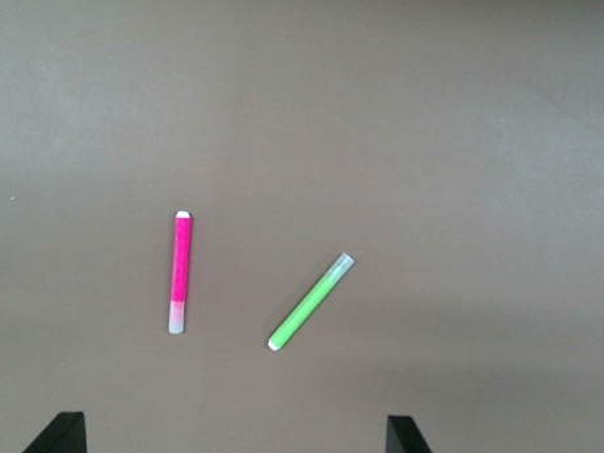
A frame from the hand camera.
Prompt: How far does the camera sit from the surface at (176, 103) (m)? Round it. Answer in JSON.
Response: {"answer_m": 0.54}

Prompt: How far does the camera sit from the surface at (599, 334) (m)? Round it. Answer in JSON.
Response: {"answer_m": 0.59}

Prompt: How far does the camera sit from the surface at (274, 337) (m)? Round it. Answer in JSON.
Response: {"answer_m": 0.56}

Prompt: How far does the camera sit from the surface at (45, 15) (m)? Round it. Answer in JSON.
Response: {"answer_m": 0.52}

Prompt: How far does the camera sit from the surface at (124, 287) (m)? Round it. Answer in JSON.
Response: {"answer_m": 0.55}

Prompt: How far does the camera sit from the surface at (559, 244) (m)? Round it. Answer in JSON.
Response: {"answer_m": 0.58}

